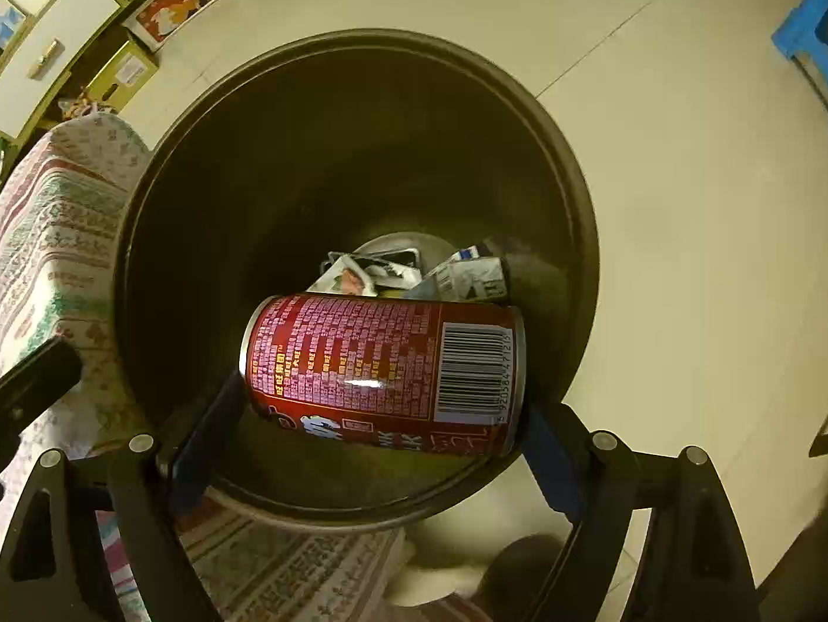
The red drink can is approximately 4.6 centimetres in width.
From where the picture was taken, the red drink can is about 9.7 centimetres away.
